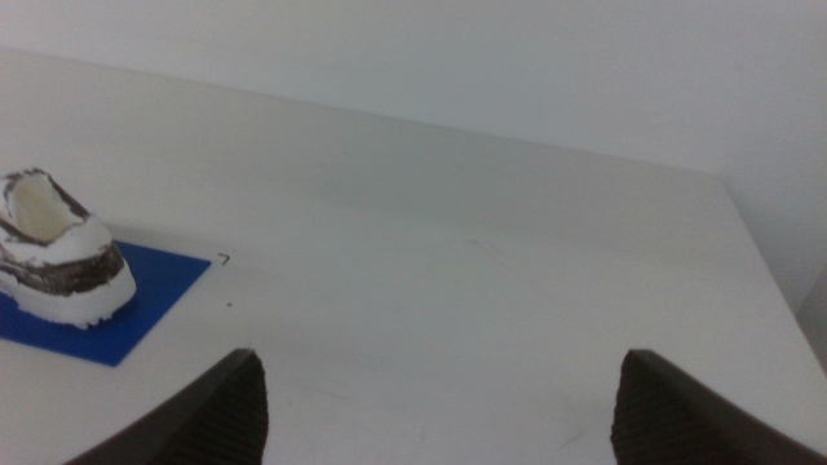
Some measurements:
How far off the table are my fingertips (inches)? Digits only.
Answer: 5.6
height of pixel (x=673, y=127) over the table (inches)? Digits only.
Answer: 1.6
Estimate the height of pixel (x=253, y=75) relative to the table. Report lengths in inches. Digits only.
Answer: 1.2
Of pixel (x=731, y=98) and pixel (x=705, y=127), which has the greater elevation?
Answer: pixel (x=731, y=98)
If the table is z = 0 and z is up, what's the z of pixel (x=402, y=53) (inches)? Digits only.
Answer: 3.0
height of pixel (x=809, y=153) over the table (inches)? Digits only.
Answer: 1.3
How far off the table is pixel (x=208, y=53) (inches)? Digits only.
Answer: 1.8
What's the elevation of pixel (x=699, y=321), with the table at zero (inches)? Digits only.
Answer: 0.0
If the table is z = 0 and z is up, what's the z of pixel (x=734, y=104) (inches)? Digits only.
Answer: 2.7
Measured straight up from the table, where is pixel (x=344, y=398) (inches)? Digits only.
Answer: 0.0
